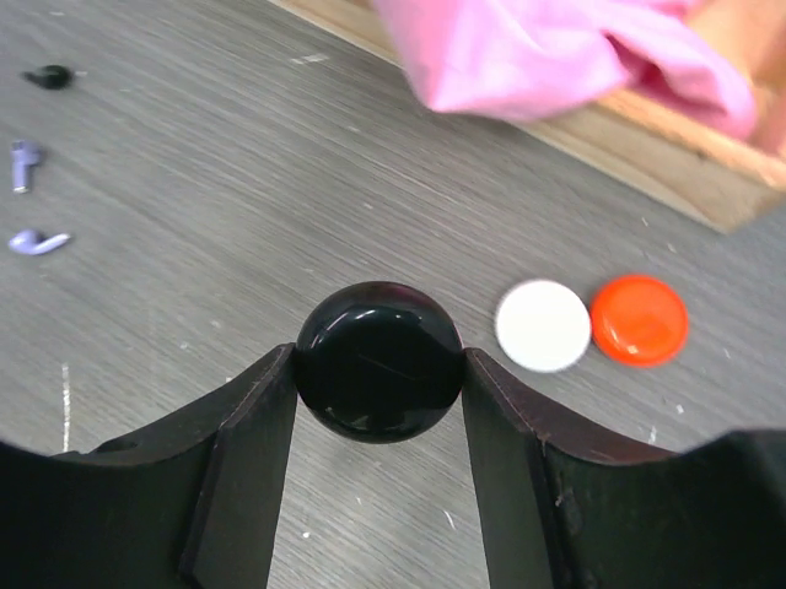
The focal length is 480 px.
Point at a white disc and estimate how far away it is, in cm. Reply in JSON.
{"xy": [544, 325], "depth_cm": 25.5}
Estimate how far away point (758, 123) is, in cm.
26.0
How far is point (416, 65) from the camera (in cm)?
20.8
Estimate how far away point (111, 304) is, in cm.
29.0
